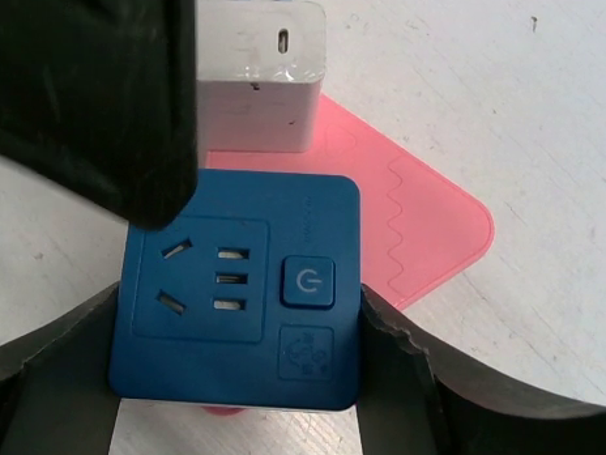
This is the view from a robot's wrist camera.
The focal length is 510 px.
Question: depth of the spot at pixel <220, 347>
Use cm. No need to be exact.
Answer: About 12 cm

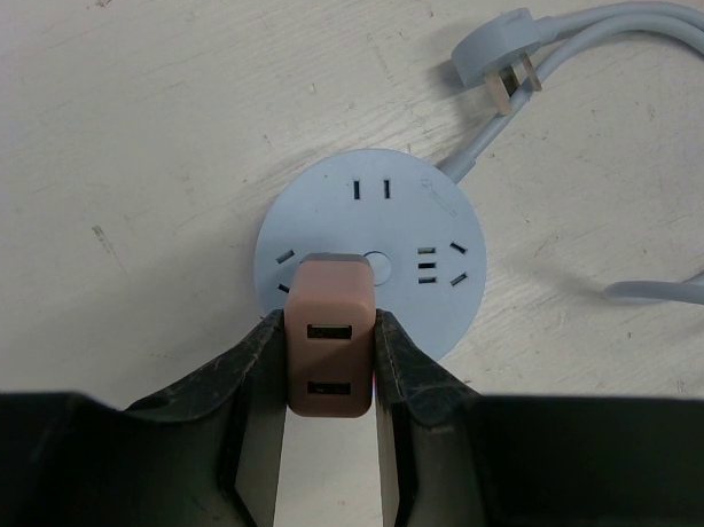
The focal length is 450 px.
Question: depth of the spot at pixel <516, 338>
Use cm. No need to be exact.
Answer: About 23 cm

